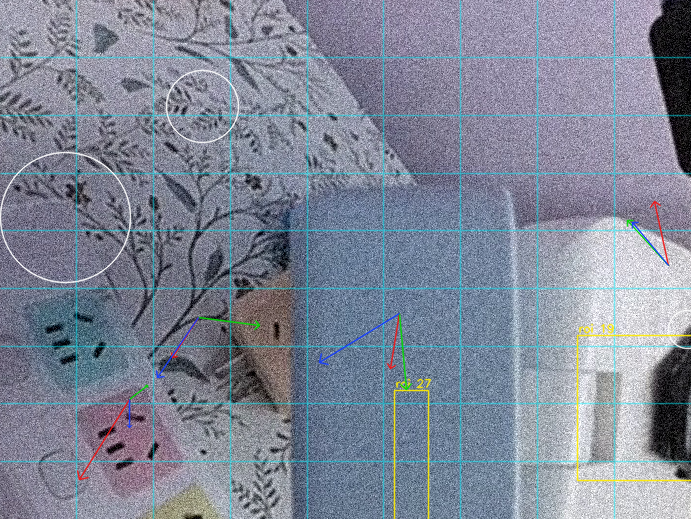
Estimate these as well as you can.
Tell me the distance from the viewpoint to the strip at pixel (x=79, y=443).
Roughly 20.7 centimeters
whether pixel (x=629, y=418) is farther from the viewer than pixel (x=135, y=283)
No
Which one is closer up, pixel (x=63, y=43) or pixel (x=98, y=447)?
Pixel (x=98, y=447)
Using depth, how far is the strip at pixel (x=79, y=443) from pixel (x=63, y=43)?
Roughly 24.8 centimeters
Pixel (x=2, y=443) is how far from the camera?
Roughly 18.7 centimeters
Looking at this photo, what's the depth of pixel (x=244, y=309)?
Roughly 28.7 centimeters
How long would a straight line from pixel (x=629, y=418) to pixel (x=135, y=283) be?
Roughly 25.4 centimeters
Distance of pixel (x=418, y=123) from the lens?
Roughly 66.0 centimeters
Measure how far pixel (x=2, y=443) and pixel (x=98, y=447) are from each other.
Roughly 3.5 centimeters
